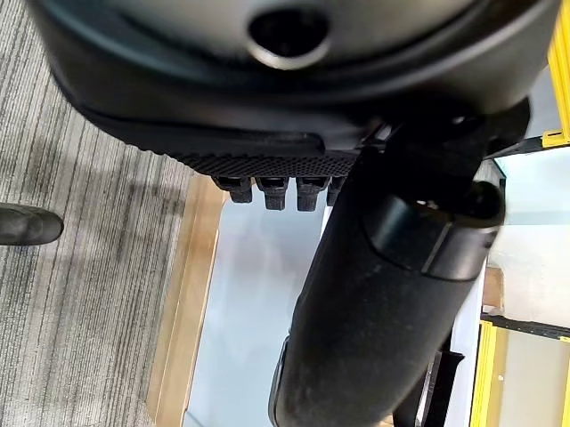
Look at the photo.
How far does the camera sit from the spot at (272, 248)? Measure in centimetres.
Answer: ~33.6 cm.
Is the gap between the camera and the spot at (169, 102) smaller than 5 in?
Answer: Yes.
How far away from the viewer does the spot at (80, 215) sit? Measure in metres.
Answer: ~0.481 m.
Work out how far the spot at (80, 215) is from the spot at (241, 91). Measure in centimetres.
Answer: ~57.8 cm.
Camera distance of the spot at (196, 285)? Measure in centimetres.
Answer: ~48.8 cm.
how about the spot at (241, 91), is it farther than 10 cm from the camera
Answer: No.
